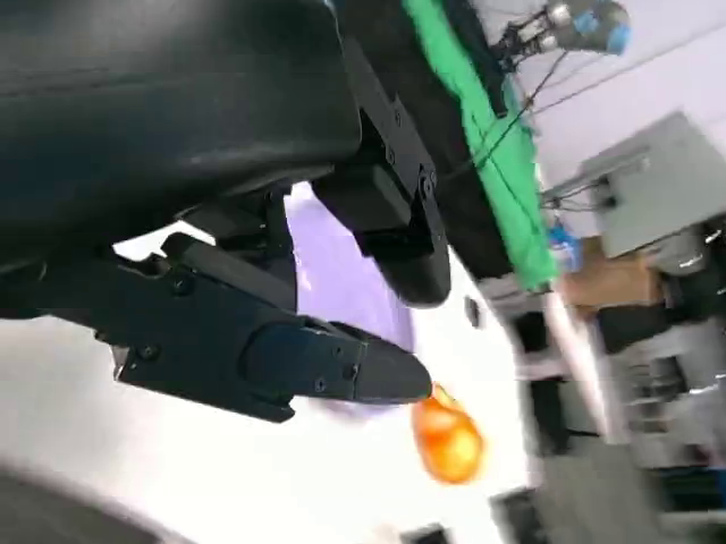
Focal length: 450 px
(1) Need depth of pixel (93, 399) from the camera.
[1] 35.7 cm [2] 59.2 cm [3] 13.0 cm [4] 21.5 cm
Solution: [4]
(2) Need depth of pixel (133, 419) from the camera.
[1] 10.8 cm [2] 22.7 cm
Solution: [2]
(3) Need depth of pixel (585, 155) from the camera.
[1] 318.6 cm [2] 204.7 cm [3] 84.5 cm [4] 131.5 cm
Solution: [2]
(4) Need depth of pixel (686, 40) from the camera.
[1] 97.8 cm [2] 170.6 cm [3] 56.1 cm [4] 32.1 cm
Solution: [2]
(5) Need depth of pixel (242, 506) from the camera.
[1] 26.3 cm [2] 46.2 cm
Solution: [1]
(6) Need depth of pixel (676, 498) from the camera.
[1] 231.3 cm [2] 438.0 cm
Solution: [2]
